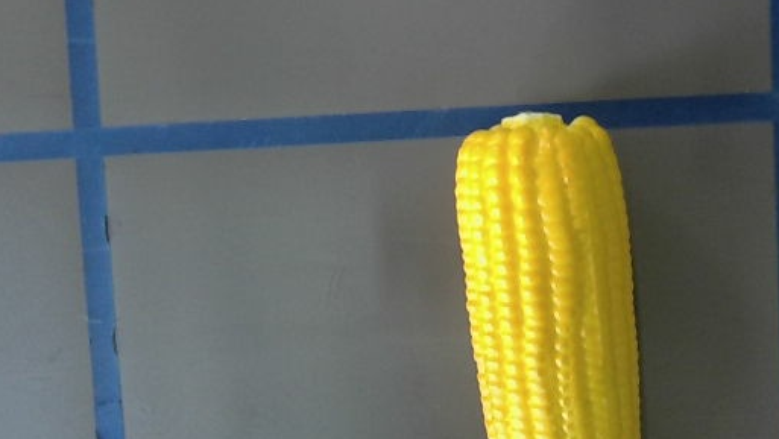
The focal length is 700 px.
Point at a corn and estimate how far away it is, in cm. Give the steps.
Location: (541, 217)
Edge pixels: (473, 355), (635, 341)
Span in pixels = √((635 − 473)² + (355 − 341)²) = 163 px
Actual span ≈ 4.9 cm
Depth = focal length × actual span ÷ span in pixels = 700 × 4.9 ÷ 163 = 21.0 cm
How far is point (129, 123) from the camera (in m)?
0.241
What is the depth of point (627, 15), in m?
0.234
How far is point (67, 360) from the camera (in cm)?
24.7
